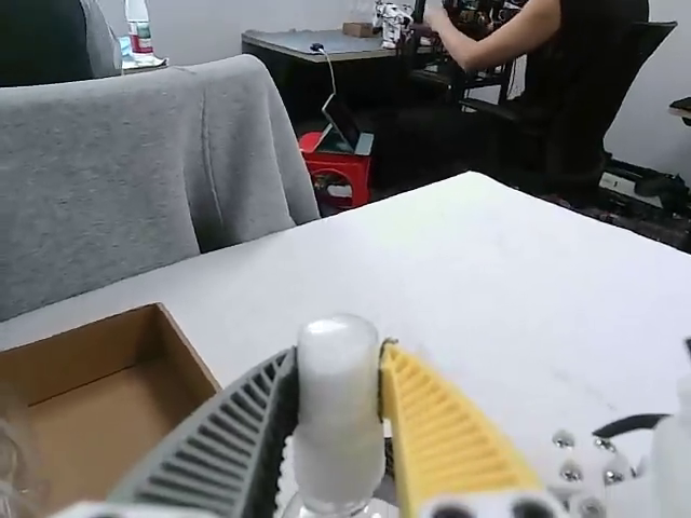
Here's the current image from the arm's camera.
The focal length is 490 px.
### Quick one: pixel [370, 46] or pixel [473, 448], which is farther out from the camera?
pixel [370, 46]

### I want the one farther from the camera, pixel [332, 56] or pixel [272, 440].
pixel [332, 56]

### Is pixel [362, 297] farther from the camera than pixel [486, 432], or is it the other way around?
pixel [362, 297]

